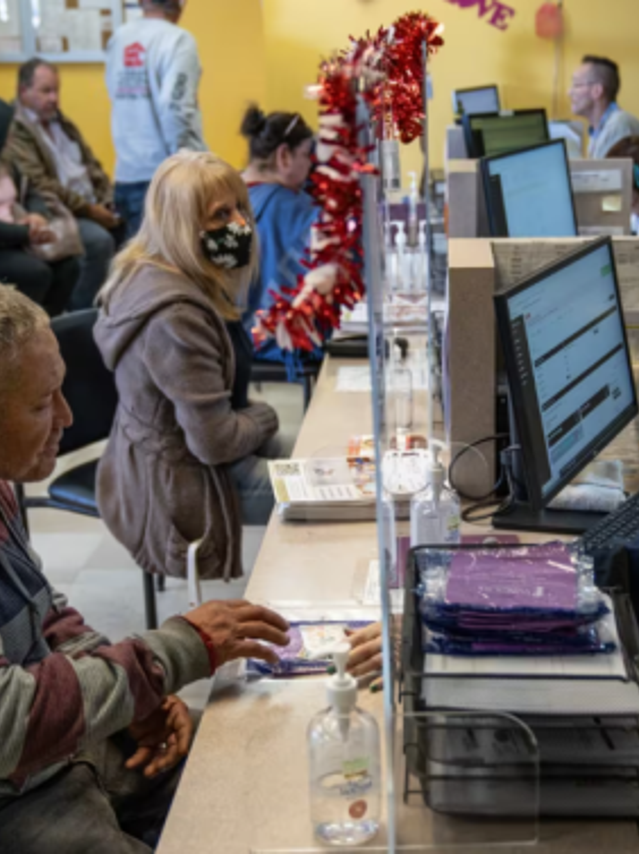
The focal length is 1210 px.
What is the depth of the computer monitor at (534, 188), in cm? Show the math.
Edges: (483, 190), (573, 190)
True span ≈ 23.9 cm
Span in the image = 573 - 483 = 90 px
Depth = focal length * true span / span in the image = 1210 * 23.9 / 90 = 321.3 cm
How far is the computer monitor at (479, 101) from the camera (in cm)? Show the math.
Edges: (453, 104), (499, 98)
True span ≈ 25.5 cm
Span in the image = sqrt((499 - 453)^2 + (104 - 98)^2) = 46 px
Depth = focal length * true span / span in the image = 1210 * 25.5 / 46 = 670.8 cm
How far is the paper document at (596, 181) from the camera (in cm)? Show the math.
Edges: (571, 181), (620, 179)
True span ≈ 14.9 cm
Span in the image = sqrt((620 - 571)^2 + (181 - 179)^2) = 49 px
Depth = focal length * true span / span in the image = 1210 * 14.9 / 49 = 367.9 cm
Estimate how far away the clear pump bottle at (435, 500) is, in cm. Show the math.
Edges: (436, 453), (436, 544)
True span ≈ 13.7 cm
Span in the image = 544 - 453 = 91 px
Depth = focal length * true span / span in the image = 1210 * 13.7 / 91 = 182.2 cm
